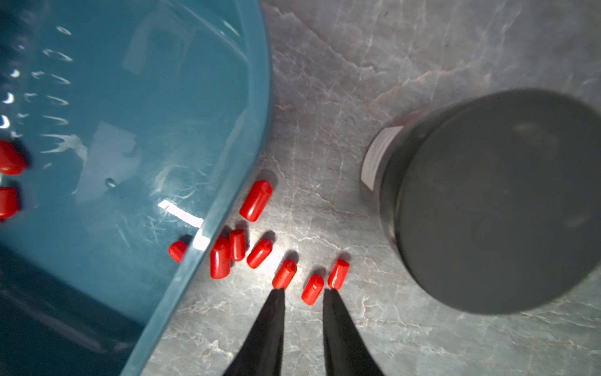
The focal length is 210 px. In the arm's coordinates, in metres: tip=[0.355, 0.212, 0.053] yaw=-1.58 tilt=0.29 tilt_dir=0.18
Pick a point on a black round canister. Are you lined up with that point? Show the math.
Black round canister: pixel (498, 201)
Where the gripper would land: (306, 255)
Error right in the image: about 0.060 m
Error up in the image: about 0.051 m
Image right, in the arm's axes = (cos(yaw), sin(yaw)) = (cos(-1.58), sin(-1.58)) = (-0.009, -1.000)
Image up, in the arm's axes = (-sin(yaw), cos(yaw)) = (1.000, -0.009)
Move = error right * image right + error up * image up = 0.060 * (-0.009, -1.000) + 0.051 * (1.000, -0.009) = (0.050, -0.060) m
New position = tip + move = (0.355, 0.212) + (0.050, -0.060) = (0.405, 0.152) m
Distance to move = sqrt(0.050^2 + (-0.060)^2) = 0.078 m
Lined up (within 0.02 m)? 0.078 >= 0.02, so no
